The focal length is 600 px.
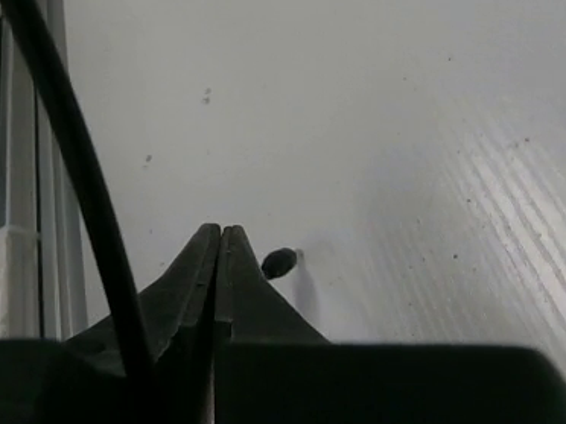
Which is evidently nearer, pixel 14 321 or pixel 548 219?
pixel 548 219

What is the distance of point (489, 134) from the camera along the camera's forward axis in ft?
0.66

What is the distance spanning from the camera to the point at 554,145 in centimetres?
18.9

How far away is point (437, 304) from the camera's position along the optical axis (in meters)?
0.19

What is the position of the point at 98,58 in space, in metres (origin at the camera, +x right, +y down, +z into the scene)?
(-0.108, -0.090, 0.337)

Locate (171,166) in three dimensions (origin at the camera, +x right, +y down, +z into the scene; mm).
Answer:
(-51, -21, 270)

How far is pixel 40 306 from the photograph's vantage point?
0.929 ft

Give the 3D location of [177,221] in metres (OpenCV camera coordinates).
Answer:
(-0.045, 0.004, 0.254)

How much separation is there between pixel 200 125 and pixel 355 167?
85mm

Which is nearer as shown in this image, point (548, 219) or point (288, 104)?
point (548, 219)

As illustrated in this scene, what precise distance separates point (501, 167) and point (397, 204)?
3.5 cm

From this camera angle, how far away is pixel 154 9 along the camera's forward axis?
1.078ft

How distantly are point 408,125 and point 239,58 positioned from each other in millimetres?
97

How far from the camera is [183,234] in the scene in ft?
0.82

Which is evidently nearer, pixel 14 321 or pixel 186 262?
pixel 186 262

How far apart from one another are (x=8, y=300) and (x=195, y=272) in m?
0.21

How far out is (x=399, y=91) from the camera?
0.741 ft

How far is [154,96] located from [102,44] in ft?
0.24

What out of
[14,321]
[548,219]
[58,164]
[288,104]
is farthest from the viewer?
[58,164]

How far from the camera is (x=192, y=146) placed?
0.27 m

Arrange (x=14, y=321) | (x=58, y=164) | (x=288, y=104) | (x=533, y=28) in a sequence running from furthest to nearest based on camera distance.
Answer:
(x=58, y=164), (x=14, y=321), (x=288, y=104), (x=533, y=28)

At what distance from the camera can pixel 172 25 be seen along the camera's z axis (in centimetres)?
31.4

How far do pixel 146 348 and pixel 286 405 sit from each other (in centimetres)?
4.4
